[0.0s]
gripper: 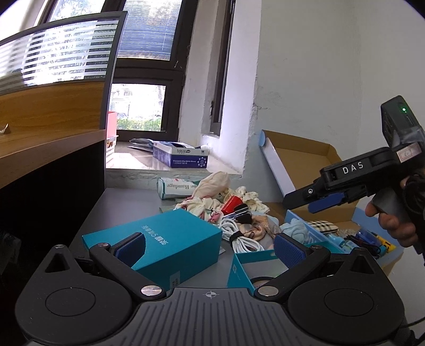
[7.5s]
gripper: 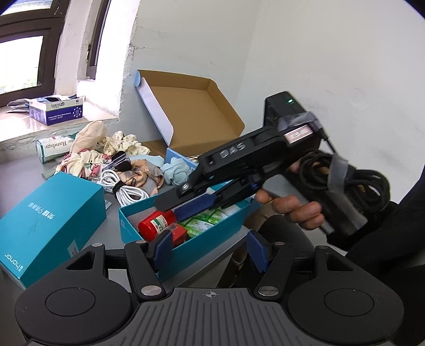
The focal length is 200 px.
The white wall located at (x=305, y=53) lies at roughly 0.616 m from the camera.
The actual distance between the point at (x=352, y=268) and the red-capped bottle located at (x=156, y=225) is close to 0.188 m.
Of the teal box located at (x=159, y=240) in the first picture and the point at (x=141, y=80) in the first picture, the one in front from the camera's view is the teal box located at (x=159, y=240) in the first picture.
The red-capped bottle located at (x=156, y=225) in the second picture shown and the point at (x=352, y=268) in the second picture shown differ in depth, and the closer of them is the point at (x=352, y=268) in the second picture shown.
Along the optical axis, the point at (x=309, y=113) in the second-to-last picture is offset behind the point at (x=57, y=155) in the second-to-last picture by 0.419 m.
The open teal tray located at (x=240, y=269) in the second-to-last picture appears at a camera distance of 0.198 m.
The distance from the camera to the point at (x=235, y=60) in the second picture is 0.750 m.
